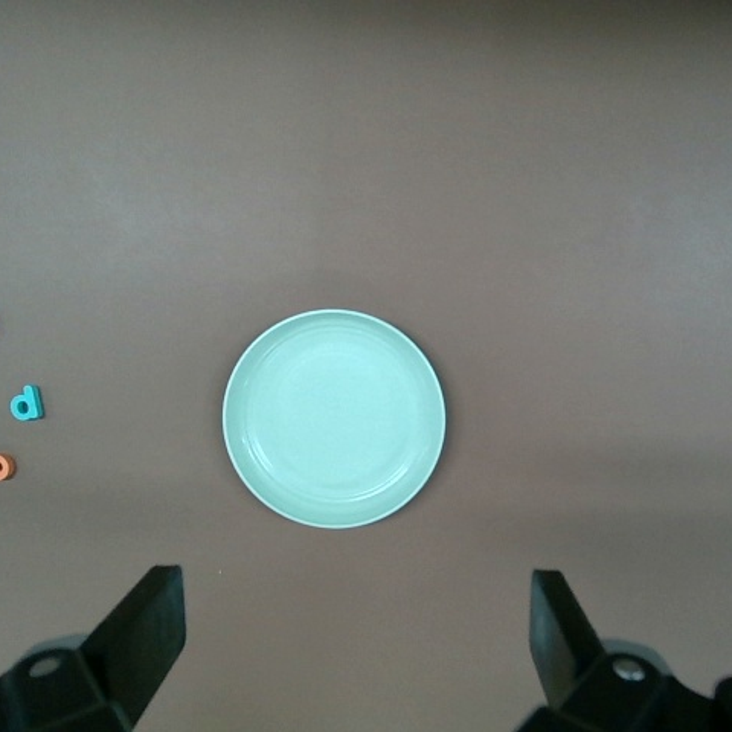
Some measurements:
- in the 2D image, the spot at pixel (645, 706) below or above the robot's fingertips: below
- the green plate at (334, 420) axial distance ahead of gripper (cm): 38.4
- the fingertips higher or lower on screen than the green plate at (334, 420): lower
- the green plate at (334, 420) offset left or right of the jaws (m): left 0.048
